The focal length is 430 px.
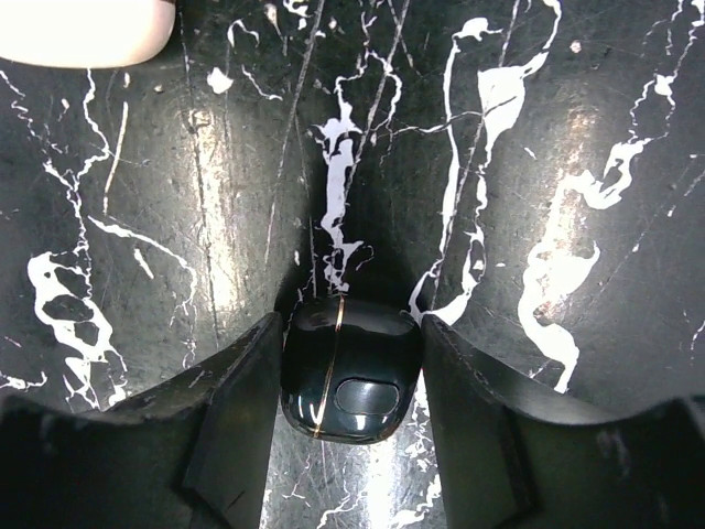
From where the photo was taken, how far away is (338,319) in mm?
133

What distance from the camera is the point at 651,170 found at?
13.0cm

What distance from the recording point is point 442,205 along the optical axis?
0.443ft

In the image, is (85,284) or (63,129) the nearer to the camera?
(63,129)

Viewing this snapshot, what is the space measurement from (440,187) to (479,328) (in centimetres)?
5.3

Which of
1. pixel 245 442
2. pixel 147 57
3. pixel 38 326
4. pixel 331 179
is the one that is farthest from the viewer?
pixel 38 326

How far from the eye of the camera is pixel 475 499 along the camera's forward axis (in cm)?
6.9

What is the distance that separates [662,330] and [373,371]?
0.348 feet

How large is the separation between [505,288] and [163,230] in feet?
0.38

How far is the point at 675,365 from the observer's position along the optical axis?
0.518 feet

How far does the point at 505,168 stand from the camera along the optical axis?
130mm

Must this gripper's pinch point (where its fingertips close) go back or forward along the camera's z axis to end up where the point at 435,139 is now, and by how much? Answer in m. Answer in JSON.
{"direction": "back", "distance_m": 0.022}

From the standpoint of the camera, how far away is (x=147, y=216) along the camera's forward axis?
0.14 metres

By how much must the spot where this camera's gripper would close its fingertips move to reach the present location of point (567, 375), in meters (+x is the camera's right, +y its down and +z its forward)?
(0.081, 0.020, 0.011)

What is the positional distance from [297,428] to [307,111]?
9.9 cm

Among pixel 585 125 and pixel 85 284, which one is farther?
pixel 85 284

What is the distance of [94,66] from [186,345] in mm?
93

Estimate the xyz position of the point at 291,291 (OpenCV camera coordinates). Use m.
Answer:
(-0.022, 0.008, 0.148)

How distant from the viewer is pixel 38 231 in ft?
0.46

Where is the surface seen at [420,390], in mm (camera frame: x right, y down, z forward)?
(24, 46, 164)

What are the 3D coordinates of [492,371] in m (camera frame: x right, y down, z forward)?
(0.030, 0.022, 0.094)

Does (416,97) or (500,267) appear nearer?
(416,97)

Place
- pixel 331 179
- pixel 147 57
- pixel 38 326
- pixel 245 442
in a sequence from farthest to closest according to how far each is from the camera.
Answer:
pixel 38 326
pixel 331 179
pixel 147 57
pixel 245 442

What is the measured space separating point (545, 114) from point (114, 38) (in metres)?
0.12

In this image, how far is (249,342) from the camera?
0.12 meters

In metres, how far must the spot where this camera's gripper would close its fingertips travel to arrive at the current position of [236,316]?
0.04

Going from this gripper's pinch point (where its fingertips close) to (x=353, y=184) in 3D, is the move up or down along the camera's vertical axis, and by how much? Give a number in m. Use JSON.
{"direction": "up", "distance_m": 0.045}
